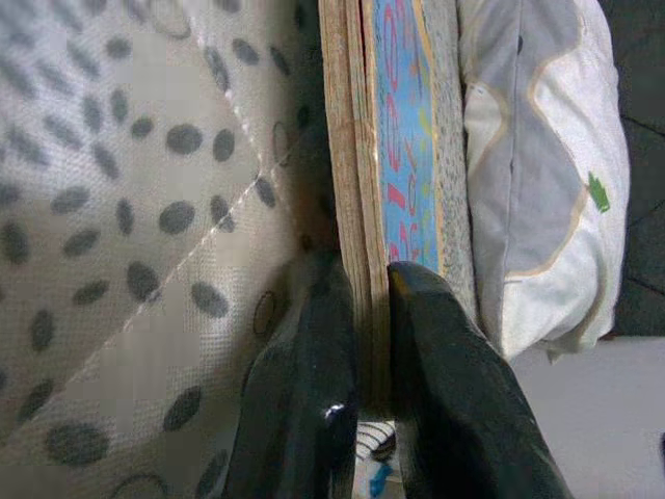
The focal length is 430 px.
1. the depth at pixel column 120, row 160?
6.8cm.
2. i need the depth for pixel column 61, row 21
6.2cm.
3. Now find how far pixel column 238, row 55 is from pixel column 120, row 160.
3.7cm.
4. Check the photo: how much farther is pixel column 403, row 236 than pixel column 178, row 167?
5.7cm.
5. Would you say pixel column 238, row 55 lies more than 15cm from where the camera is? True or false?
False.
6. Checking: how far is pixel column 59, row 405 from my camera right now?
6.1cm.
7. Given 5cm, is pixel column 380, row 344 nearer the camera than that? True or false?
False.
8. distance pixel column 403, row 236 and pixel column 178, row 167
7.6cm.
